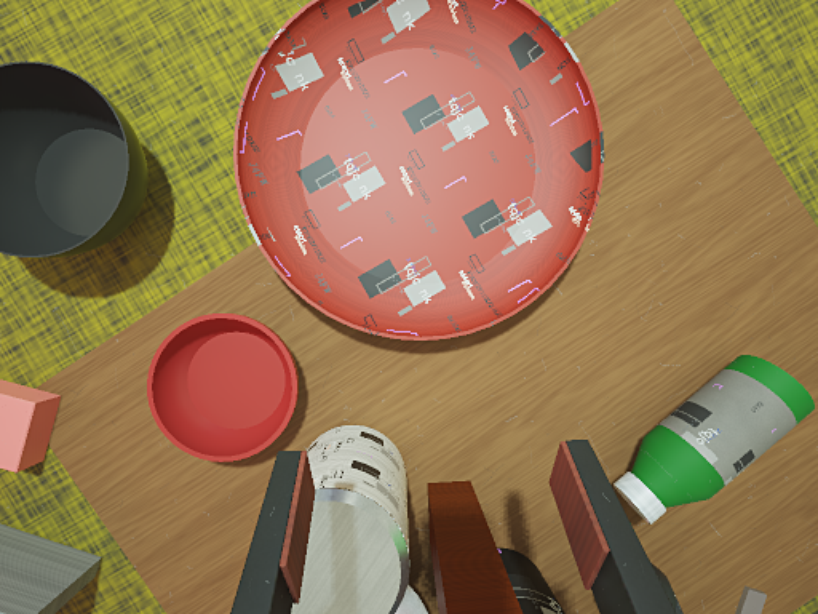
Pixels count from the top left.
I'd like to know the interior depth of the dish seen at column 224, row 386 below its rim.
24 mm

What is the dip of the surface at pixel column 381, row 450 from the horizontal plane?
90°

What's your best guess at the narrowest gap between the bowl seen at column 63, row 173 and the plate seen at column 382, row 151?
51 mm

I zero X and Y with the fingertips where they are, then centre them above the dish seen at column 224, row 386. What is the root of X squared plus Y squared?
122 mm

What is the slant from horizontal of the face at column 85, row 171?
0°

